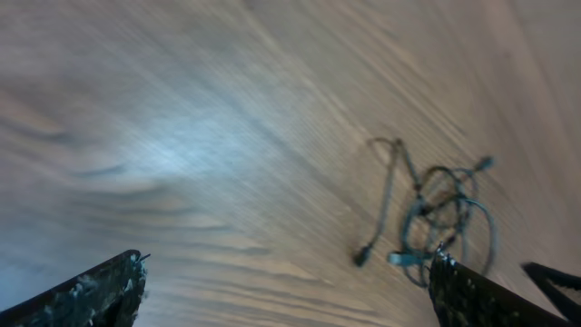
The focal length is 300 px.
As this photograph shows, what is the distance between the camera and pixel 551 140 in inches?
23.71

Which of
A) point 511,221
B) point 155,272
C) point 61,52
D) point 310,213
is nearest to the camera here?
point 61,52

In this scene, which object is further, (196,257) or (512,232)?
(512,232)

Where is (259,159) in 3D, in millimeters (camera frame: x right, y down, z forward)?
(-29, -4, 263)

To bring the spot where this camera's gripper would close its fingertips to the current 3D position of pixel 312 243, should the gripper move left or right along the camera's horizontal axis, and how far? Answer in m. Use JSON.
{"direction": "right", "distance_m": 0.023}

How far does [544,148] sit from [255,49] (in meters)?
0.635

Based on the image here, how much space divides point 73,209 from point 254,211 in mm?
132

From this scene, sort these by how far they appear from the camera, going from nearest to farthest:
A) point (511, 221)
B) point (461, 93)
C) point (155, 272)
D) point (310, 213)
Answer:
point (155, 272)
point (310, 213)
point (461, 93)
point (511, 221)

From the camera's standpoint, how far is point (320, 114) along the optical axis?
0.969 ft

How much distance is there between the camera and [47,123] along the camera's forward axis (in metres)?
0.186

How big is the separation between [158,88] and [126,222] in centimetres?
10.0

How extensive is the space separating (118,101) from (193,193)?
85 millimetres

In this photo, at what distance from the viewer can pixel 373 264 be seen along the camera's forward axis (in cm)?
34.7

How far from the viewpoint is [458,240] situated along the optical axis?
441 millimetres

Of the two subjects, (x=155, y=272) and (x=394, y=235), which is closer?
(x=155, y=272)

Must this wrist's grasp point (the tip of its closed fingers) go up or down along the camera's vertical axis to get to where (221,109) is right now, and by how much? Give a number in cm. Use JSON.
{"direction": "up", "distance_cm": 7.9}

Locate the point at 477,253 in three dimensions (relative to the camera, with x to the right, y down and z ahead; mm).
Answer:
(299, 145, 471)

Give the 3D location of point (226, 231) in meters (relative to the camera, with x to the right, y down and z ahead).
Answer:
(-0.055, 0.057, 0.251)

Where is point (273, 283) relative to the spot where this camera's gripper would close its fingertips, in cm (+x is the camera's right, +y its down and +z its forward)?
(-1.6, 7.9, 18.3)

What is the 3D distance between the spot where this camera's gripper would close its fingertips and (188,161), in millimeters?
162

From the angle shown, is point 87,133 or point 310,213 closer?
point 87,133

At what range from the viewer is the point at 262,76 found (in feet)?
0.855

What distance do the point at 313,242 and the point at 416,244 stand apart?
0.168 metres

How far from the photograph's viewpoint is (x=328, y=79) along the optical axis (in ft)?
0.977

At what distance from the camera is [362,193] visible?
1.088 feet

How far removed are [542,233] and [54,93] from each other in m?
0.813

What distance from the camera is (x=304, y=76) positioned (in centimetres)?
28.3
